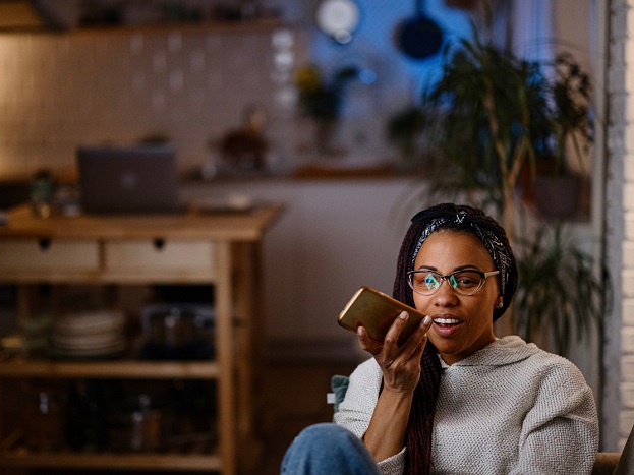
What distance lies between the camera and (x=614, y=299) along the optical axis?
2650 millimetres

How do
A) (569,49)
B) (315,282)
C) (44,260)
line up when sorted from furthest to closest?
(315,282)
(569,49)
(44,260)

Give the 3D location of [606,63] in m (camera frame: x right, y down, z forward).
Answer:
(0.87, -0.52, 2.62)

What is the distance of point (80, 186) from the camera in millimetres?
3444

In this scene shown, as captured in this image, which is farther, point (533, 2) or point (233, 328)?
point (533, 2)

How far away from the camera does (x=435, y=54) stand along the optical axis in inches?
216

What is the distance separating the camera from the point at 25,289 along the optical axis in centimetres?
370

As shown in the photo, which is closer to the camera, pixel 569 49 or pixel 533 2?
pixel 569 49

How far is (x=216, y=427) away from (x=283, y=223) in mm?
1646

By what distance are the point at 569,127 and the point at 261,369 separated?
178 centimetres

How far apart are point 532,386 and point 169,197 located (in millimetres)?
2147

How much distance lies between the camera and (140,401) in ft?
10.6

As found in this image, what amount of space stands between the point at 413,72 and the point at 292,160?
97 cm

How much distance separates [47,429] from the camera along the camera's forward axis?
3194 mm

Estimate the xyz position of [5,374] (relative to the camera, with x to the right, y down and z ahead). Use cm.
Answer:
(-113, 50, 316)

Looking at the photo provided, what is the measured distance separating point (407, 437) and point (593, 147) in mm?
1557

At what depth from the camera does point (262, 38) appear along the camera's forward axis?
569 cm

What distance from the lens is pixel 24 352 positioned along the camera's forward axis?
3250mm

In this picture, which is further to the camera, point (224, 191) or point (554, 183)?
point (224, 191)

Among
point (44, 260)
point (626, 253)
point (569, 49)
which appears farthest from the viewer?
point (569, 49)

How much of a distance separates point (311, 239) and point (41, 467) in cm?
199

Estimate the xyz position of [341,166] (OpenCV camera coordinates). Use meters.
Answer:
(0.16, -0.45, 5.55)

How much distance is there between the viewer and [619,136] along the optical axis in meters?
2.52
